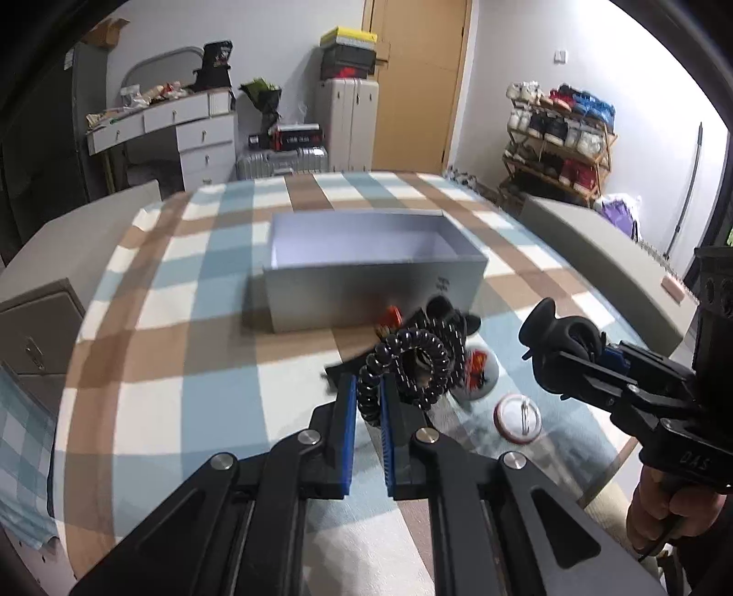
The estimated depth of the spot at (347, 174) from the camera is 0.58 meters.
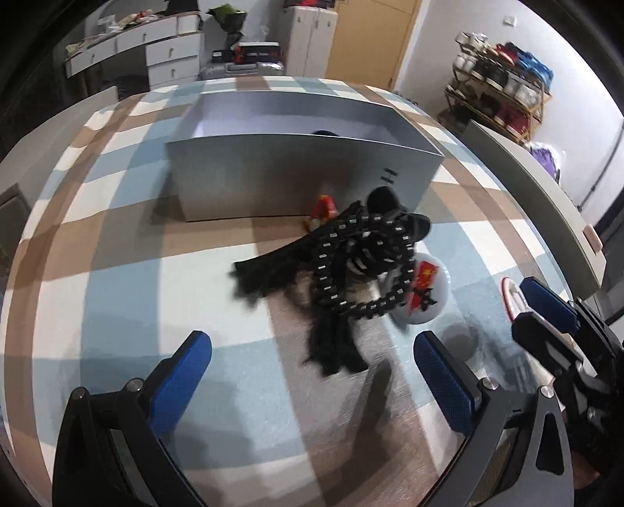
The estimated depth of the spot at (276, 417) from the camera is 0.10 meters.
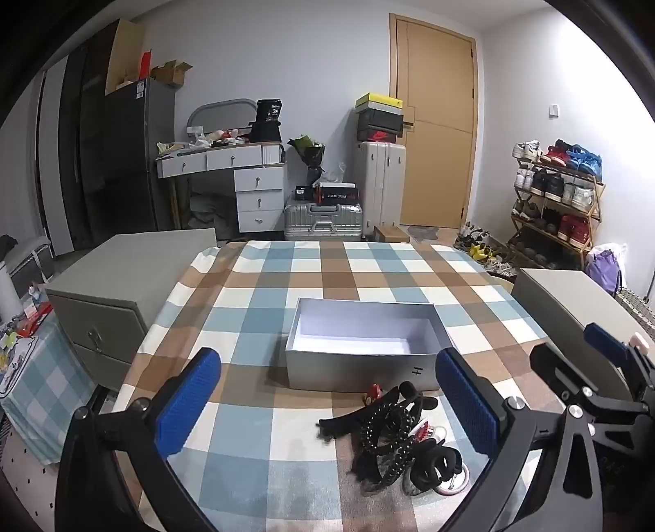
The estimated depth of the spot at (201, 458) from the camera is 0.18 meters.
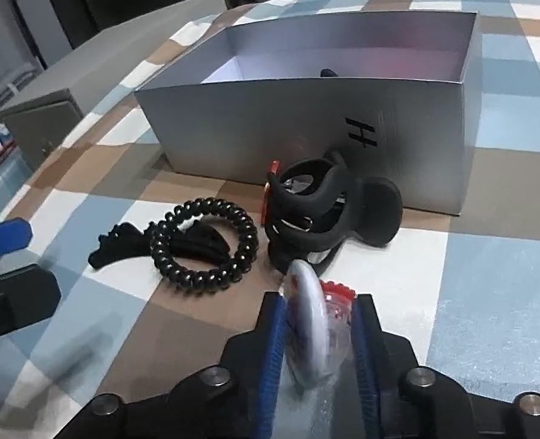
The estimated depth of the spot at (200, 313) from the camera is 0.16 meters.
